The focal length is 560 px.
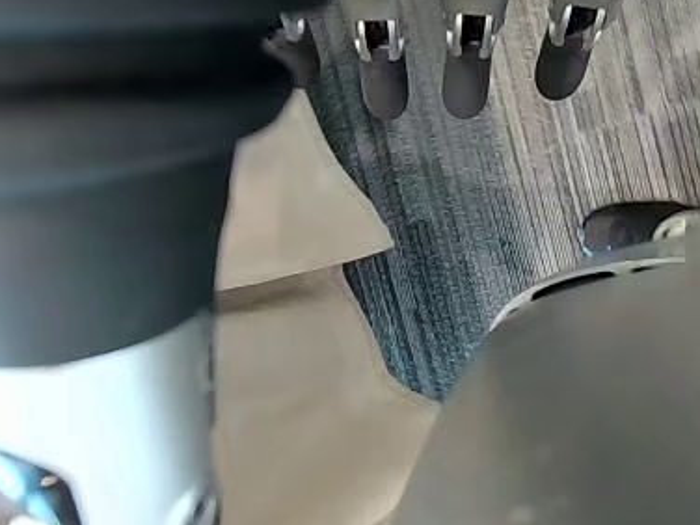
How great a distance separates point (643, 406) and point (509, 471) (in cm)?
2.5

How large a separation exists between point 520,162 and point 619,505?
52.1 centimetres

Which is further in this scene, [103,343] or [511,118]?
[511,118]

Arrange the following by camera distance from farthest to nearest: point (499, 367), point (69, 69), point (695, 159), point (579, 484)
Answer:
1. point (695, 159)
2. point (499, 367)
3. point (579, 484)
4. point (69, 69)

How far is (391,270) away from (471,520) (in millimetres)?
537

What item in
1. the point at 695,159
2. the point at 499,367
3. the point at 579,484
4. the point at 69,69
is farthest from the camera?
the point at 695,159

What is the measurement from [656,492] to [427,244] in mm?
535

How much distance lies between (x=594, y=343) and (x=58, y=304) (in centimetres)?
9.6

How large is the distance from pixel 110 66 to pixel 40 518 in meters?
0.054

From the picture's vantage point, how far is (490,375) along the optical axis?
124 millimetres

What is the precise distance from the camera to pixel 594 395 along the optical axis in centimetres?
9.6

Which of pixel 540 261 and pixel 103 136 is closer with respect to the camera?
pixel 103 136

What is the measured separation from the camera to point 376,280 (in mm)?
627

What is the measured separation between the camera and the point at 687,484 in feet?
0.224

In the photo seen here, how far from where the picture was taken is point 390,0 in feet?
0.464

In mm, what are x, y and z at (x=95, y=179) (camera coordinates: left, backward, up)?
(22, -53, 7)

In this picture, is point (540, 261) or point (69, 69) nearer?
point (69, 69)

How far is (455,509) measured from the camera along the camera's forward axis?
88mm

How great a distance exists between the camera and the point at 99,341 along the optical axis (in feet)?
0.201

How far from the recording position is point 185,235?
0.061 metres

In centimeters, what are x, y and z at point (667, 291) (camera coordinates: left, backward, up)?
(-7.5, -12.4, -0.7)

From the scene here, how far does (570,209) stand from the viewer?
543 millimetres

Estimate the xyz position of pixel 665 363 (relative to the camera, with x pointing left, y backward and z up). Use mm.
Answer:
(-57, -95, -19)
